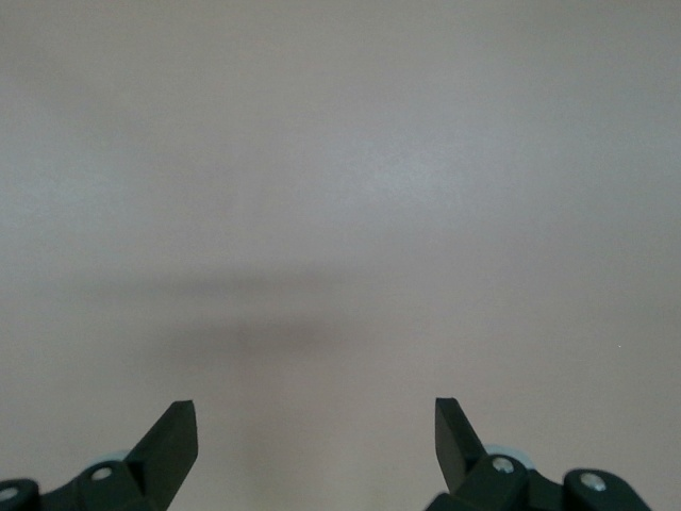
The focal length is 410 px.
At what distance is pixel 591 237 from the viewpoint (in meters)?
0.596

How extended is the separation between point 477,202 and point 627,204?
218 mm

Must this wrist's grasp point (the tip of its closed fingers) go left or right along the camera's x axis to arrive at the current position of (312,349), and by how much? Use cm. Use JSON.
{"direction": "left", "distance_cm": 3.6}

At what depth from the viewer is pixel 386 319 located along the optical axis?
615mm

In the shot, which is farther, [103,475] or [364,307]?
[364,307]

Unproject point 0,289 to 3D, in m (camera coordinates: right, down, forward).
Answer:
(-0.519, 0.048, 0.617)

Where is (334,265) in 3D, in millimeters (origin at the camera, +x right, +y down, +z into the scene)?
(-13, 12, 607)

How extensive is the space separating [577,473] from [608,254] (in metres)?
0.603

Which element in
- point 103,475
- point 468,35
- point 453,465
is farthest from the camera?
point 468,35

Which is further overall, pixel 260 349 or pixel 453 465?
pixel 260 349

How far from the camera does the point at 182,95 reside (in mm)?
582

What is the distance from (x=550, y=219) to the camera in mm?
594

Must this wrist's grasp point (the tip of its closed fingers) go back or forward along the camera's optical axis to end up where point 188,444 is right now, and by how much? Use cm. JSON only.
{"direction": "back", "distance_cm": 1.8}

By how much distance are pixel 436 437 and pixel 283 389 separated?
51.4 centimetres

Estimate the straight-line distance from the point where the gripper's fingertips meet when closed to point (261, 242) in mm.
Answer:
461

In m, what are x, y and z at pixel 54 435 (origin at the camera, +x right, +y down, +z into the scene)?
(-0.455, 0.282, 0.643)

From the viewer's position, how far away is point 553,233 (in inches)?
23.48

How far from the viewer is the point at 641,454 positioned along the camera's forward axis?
63.3cm

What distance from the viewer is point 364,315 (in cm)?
61.5

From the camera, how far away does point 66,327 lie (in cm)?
62.2

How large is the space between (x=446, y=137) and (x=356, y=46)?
178 mm

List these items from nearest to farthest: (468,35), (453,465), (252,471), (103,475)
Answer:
(103,475) < (453,465) < (468,35) < (252,471)

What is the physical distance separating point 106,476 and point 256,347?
0.531 m

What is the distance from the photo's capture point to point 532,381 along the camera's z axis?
0.623 m

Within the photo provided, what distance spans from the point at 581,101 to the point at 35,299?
0.852 metres

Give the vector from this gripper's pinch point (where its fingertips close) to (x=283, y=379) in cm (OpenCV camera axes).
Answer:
(-8.0, 12.7, 46.4)
